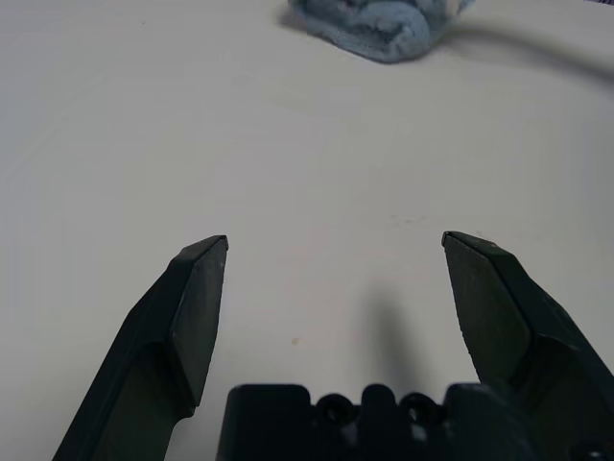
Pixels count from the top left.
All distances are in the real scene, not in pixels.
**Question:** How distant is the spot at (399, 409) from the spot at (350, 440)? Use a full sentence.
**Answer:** A straight line from the spot at (350, 440) to the spot at (399, 409) would be 1.0 centimeters long.

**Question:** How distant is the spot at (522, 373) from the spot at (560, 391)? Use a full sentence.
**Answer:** A straight line from the spot at (560, 391) to the spot at (522, 373) would be 0.8 centimeters long.

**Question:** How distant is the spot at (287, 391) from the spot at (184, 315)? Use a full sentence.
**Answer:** A straight line from the spot at (184, 315) to the spot at (287, 391) would be 4.0 centimeters long.

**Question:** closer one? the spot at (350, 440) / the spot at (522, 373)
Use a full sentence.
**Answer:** Of the spot at (350, 440) and the spot at (522, 373), the shallower in depth is the spot at (350, 440).

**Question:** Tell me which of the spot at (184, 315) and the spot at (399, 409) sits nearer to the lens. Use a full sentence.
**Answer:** Comparing how far the spot at (184, 315) and the spot at (399, 409) are from the camera, the nearer is the spot at (399, 409).

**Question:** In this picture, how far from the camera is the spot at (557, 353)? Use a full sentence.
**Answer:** In this image, the depth of the spot at (557, 353) is roughly 7.5 centimeters.

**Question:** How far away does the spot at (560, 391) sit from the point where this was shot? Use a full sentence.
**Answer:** The range from the camera to the spot at (560, 391) is 7.4 centimeters.

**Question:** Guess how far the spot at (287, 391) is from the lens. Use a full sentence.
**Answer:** From the look of it, the spot at (287, 391) is 6.3 centimeters from the camera.

